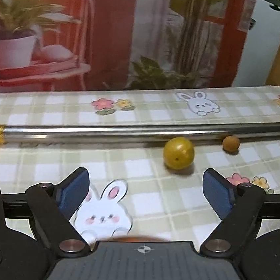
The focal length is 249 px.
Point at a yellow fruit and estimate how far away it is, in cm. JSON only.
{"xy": [179, 154], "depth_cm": 32.4}
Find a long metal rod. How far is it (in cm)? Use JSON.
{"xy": [116, 131], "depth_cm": 35.8}
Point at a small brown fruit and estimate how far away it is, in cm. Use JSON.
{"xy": [231, 144], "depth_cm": 37.5}
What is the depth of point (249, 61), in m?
1.030
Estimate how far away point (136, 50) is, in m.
0.646
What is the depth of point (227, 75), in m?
0.775
